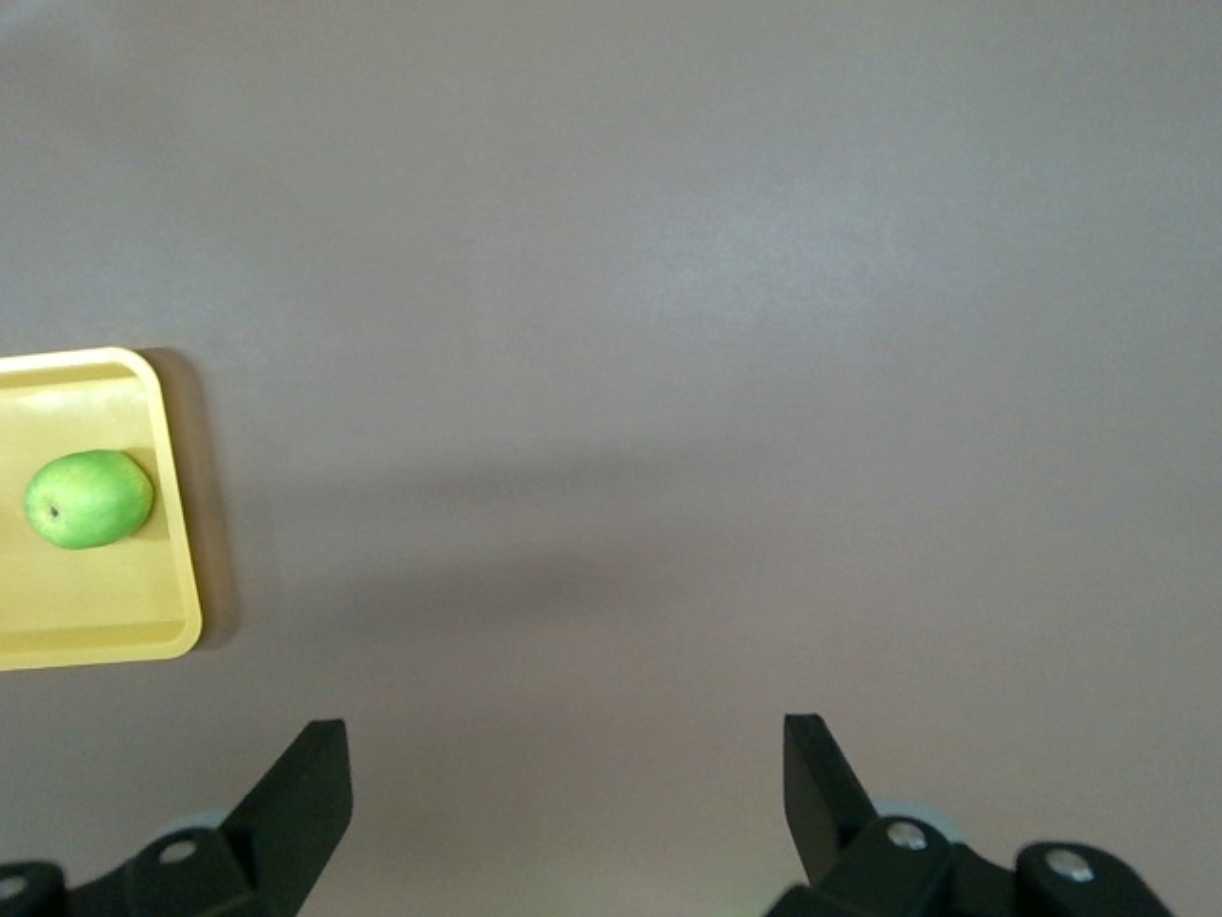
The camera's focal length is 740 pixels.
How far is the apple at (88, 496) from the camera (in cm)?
57.8
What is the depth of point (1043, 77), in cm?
53.2
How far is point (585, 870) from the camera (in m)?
0.660
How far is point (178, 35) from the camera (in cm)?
56.9
